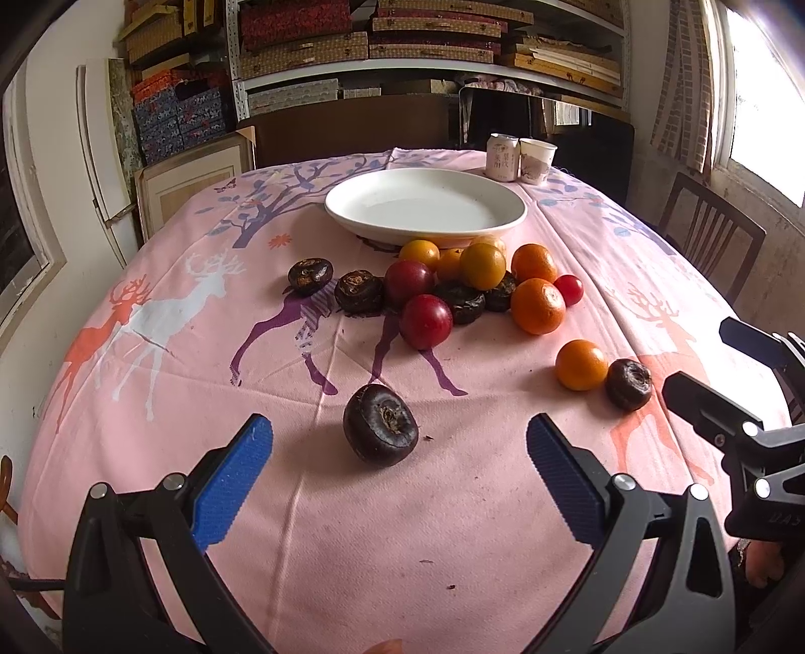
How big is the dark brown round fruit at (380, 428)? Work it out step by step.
True span ≈ 4.2 cm
Endpoints: (353, 394), (404, 458)
Apparent span = √((404 − 353)² + (458 − 394)²) = 82 px
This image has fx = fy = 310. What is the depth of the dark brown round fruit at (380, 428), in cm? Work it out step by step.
Distance from the camera = focal length × true span / apparent span = 310 × 4.2 / 82 = 15.9 cm
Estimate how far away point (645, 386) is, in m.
0.165
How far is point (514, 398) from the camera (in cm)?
18.7
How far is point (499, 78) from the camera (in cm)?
101.1
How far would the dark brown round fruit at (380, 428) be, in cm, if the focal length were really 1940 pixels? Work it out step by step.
Distance from the camera = focal length × true span / apparent span = 1940 × 4.2 / 82 = 99.4 cm
